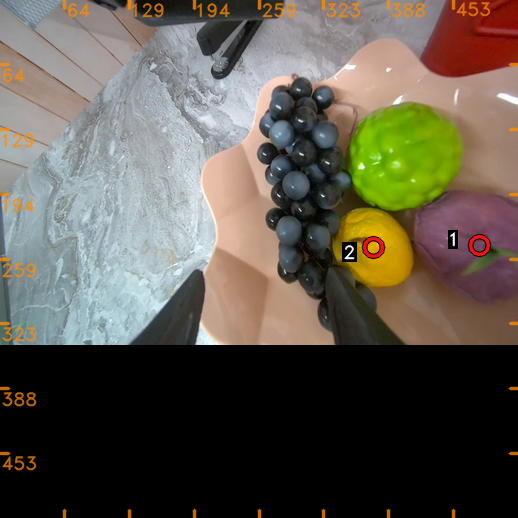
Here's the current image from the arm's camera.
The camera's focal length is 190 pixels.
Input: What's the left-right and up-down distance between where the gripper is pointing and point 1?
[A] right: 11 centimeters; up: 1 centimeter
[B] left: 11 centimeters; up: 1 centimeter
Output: A
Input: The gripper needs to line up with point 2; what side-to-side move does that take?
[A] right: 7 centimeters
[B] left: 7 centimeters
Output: A
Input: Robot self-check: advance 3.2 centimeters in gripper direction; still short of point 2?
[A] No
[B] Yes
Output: A
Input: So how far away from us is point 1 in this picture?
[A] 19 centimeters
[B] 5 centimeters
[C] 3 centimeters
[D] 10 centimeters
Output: D
